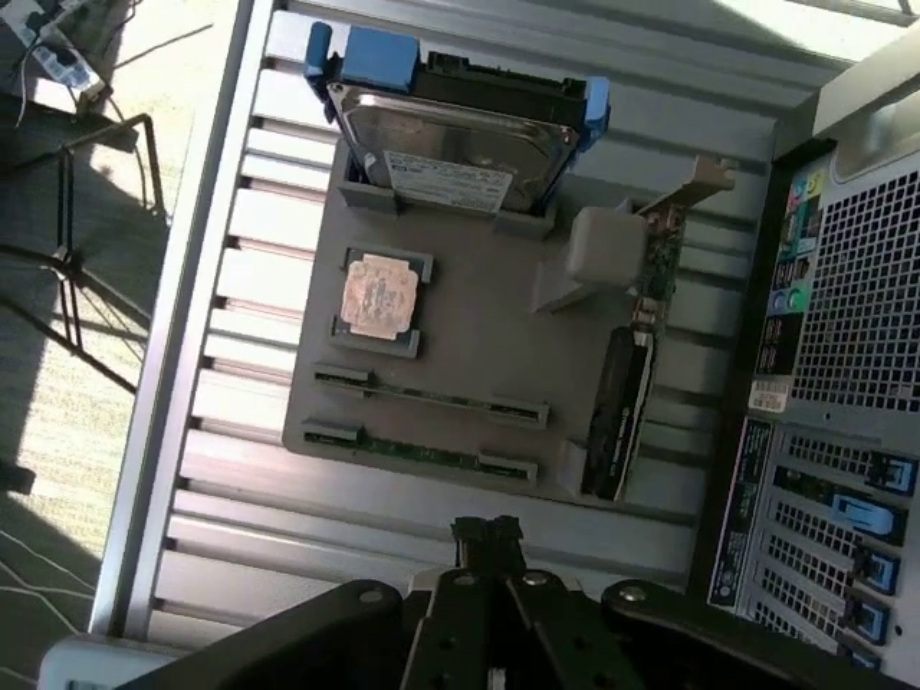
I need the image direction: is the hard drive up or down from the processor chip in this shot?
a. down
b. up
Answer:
b.
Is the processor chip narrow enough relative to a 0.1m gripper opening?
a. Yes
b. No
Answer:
a.
